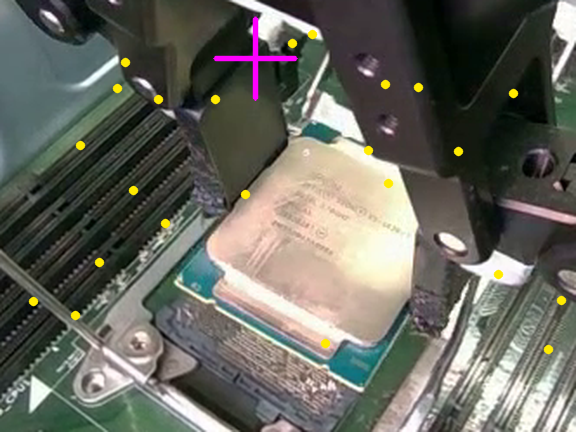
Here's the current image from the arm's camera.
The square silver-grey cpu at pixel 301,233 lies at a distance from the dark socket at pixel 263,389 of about 4.1 centimeters.
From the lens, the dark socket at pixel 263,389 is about 16.3 centimeters away.
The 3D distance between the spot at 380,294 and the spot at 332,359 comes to 1.6 centimeters.
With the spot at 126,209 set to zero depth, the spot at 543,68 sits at -9.5 centimeters.
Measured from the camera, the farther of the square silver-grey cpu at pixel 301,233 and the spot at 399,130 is the square silver-grey cpu at pixel 301,233.
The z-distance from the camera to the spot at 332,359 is 13.9 centimeters.
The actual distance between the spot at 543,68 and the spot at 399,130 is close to 3.2 centimeters.
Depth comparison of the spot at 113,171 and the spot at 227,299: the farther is the spot at 113,171.
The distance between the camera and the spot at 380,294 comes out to 13.7 centimeters.
